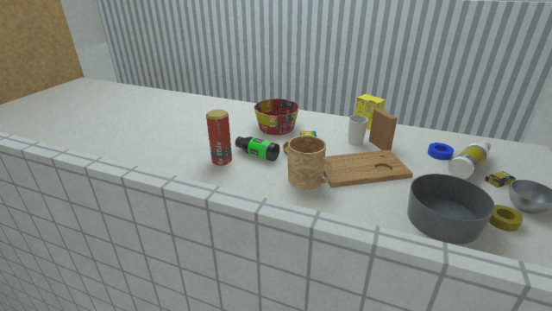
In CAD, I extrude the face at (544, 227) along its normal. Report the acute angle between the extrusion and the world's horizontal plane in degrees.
90°
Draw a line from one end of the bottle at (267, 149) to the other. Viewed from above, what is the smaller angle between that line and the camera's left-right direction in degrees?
31°
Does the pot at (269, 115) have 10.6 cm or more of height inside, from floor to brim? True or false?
false
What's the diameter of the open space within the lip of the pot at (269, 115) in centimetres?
13.0 cm
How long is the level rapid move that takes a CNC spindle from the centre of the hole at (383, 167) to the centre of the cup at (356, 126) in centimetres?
15.8 cm
